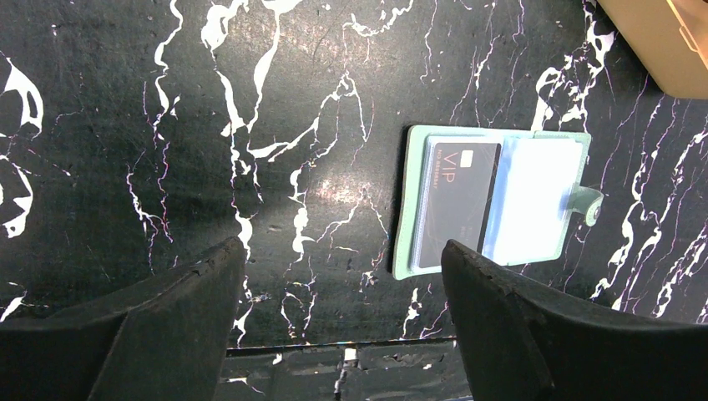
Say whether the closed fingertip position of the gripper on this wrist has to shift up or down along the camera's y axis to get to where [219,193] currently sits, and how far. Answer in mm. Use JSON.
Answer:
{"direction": "up", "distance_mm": 23}

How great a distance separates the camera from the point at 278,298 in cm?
22.9

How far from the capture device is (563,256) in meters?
0.311

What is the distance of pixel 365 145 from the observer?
0.715 ft

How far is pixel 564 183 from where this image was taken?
271 millimetres

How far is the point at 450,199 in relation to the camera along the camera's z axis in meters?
0.238

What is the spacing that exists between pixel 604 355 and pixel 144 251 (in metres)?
0.203

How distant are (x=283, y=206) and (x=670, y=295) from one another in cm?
43.9

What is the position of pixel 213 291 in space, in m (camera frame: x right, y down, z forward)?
(-0.043, 0.028, 0.115)

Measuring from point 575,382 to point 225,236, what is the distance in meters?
0.181

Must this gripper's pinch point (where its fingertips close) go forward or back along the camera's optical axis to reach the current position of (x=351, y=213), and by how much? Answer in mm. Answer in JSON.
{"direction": "forward", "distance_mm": 79}

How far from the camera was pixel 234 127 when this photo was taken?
0.190 m

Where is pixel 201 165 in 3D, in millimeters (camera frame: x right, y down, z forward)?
(-77, -20, 190)

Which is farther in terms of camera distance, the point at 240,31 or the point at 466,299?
the point at 240,31

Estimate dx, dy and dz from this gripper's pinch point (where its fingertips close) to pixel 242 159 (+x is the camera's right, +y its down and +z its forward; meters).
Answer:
(-0.055, -0.042, 0.047)

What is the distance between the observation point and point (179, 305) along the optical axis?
0.091 metres

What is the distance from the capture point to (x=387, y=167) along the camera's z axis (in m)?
0.227

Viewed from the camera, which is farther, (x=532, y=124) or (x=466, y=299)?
(x=532, y=124)

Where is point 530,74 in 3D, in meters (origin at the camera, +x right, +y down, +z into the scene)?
(0.124, -0.088, 0.243)

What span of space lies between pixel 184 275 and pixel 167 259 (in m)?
0.111

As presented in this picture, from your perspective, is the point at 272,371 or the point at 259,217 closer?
the point at 259,217

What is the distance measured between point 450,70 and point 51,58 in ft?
0.673

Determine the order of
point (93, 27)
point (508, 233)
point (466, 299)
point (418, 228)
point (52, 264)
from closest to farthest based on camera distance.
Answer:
1. point (466, 299)
2. point (93, 27)
3. point (52, 264)
4. point (418, 228)
5. point (508, 233)

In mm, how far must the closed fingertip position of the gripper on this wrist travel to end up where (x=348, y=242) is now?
85

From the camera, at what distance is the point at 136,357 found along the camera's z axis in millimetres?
74

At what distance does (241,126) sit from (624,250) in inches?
14.19

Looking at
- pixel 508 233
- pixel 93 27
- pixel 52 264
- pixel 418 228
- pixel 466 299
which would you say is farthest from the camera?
pixel 508 233
